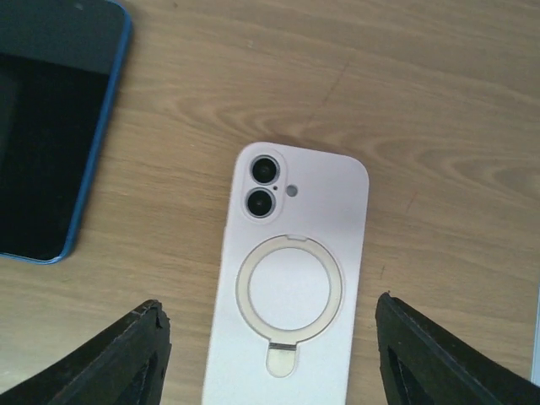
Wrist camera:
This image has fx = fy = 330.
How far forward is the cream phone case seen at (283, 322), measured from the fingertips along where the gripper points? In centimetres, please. 5.7
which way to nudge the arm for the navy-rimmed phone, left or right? left
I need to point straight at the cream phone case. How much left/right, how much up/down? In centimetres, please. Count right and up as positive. [0.6, -6.1]
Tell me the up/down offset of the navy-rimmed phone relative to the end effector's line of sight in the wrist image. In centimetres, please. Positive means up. 7.0
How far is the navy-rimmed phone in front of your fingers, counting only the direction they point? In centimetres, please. 12.6
